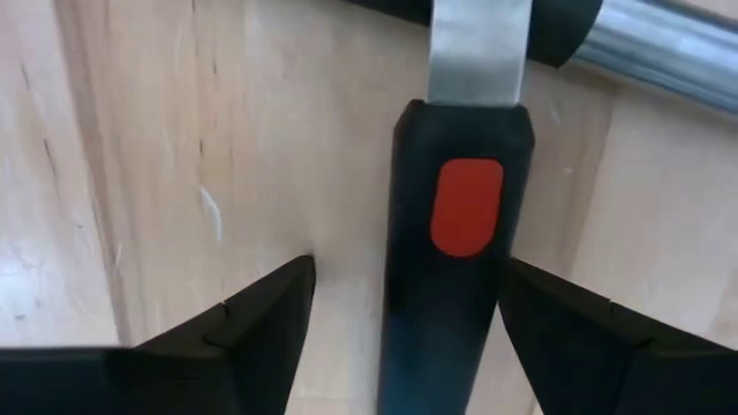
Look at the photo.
Which is the more distant of the surface at column 239, row 279 and the surface at column 471, row 248?
Options: the surface at column 239, row 279 | the surface at column 471, row 248

the surface at column 239, row 279

distance camera the surface at column 534, row 63
Options: 0.14 m | 0.06 m | 0.04 m | 0.09 m

0.09 m

distance from camera to the surface at column 700, row 303?
Options: 0.11 m | 0.01 m | 0.05 m | 0.02 m

0.11 m

